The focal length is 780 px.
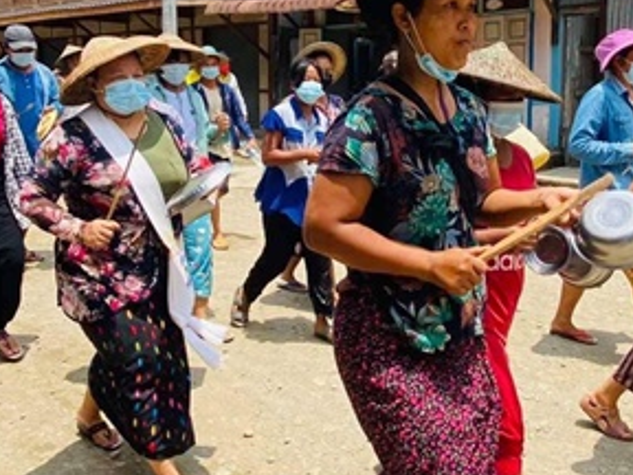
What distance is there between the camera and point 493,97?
271 centimetres

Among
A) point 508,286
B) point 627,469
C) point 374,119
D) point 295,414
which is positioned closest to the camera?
point 374,119

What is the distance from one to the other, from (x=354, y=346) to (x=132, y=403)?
1.30 metres

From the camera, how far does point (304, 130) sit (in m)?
4.65

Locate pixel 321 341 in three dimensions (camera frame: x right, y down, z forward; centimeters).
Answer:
(4, 61, 471)

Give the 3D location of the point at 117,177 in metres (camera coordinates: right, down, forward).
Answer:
(-0.71, -0.22, 2.89)

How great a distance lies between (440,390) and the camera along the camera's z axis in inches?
71.6

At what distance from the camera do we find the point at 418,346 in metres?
1.79

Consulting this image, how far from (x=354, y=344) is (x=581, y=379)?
2598mm

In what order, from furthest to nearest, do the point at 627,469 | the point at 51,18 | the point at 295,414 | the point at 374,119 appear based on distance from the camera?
1. the point at 51,18
2. the point at 295,414
3. the point at 627,469
4. the point at 374,119

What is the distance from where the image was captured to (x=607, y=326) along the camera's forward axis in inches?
193

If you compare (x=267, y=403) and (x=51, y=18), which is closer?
(x=267, y=403)

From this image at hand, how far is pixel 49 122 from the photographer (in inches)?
213

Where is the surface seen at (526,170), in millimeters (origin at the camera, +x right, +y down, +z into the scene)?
(717, -229, 2605)

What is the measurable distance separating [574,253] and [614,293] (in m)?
3.91

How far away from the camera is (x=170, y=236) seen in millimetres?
2916

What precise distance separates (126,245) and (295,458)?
3.68 ft

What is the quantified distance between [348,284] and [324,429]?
5.86ft

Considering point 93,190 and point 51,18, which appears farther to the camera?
point 51,18

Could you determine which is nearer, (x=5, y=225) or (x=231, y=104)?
(x=5, y=225)

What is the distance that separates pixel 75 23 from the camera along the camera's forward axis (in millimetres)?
22621

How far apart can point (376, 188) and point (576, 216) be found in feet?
1.94

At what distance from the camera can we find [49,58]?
25.1m
